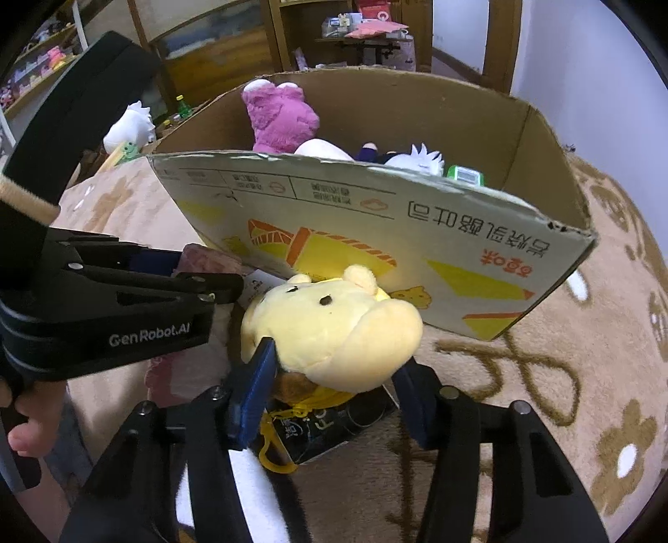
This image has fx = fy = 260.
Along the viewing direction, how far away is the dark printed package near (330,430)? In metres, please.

approx. 0.115 m

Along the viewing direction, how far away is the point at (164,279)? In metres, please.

approx. 0.093 m

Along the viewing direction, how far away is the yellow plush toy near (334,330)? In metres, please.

approx. 0.103 m

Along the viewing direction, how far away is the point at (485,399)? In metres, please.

approx. 0.126 m

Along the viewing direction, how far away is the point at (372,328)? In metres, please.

approx. 0.099 m

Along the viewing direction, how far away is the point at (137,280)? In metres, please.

approx. 0.081 m

